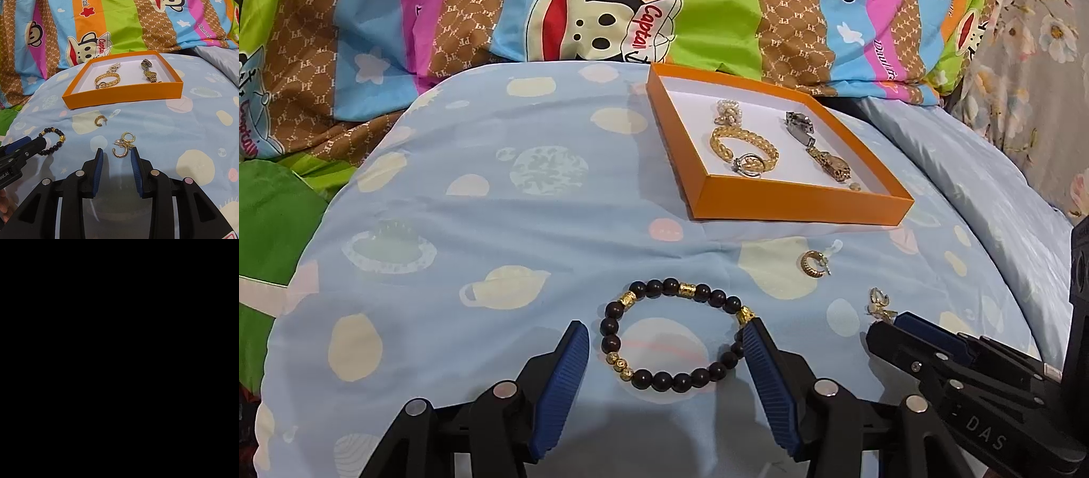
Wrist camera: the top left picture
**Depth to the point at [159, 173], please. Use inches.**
2.9

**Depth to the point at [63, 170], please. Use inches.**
4.9

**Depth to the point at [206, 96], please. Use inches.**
6.4

